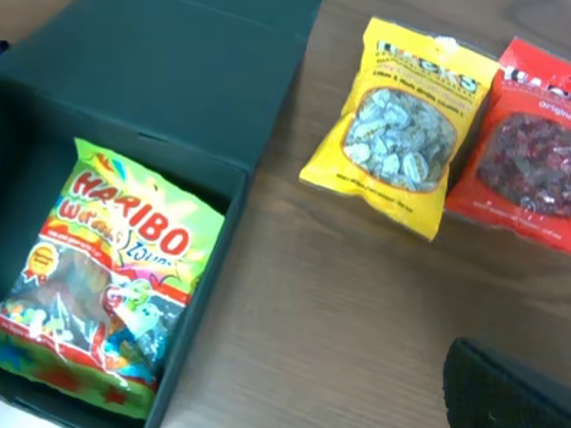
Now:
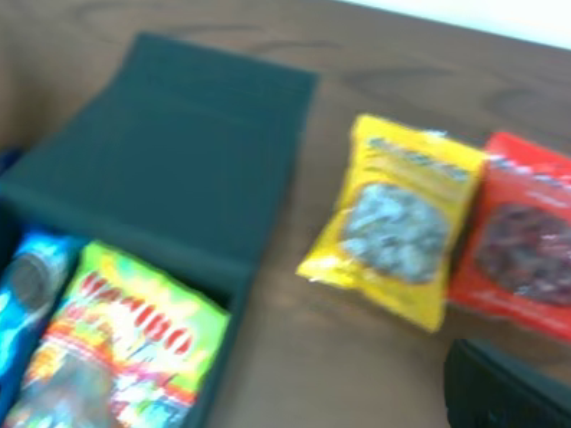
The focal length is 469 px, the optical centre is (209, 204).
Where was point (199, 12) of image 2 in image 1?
out of view
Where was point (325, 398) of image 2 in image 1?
[319, 301]
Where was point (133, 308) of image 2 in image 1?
[127, 207]
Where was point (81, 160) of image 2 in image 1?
[74, 51]
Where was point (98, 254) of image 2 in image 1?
[91, 155]
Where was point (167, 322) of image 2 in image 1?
[163, 222]
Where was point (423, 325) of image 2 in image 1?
[421, 233]
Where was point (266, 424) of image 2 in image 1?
[260, 324]
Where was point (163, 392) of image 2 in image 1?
[157, 291]
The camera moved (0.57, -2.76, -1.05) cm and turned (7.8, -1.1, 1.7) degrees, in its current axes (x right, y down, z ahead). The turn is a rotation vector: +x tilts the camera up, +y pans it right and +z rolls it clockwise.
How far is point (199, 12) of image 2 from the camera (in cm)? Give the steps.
Match in image 1: out of view, so can't triangulate
Estimated depth ≈ 51.5 cm
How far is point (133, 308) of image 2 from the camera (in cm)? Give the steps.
Match in image 1: (127, 207)
Lens distortion: small
With the camera's turn undone = (127, 207) rotated by (-7.8, 1.1, -1.7) degrees = (137, 274)
Parallax in y = 274 - 308 = -34 px
Pixels from centre = 274 - 204 = 70 px
Depth = (focal length · move down - pixels from centre · move ahead) / parallax = (469 · (-2.76) - 70 · (-1.05)) / (-34) = (-1294.44 - (-73.5)) / (-34) = -1220.94 / (-34) = 35.9 cm
